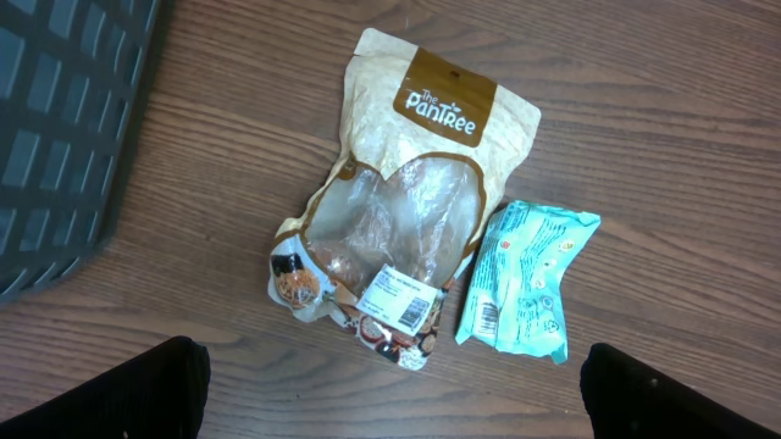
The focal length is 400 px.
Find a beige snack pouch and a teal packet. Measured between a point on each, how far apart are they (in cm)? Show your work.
Beige snack pouch: at (370, 257), depth ~ 27.4 cm
Teal packet: at (538, 235), depth ~ 28.5 cm
Difference in the image plane ~ 12.2 cm
Depth difference = 28.5 - 27.4 = 1.1 cm
Distance = sqrt(difference in the image plane**2 + depth difference**2) = sqrt(12.2**2 + 1.1**2) = 12.2 cm
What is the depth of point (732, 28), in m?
0.34
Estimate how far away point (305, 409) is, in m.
0.30
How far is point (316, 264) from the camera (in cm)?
27.7
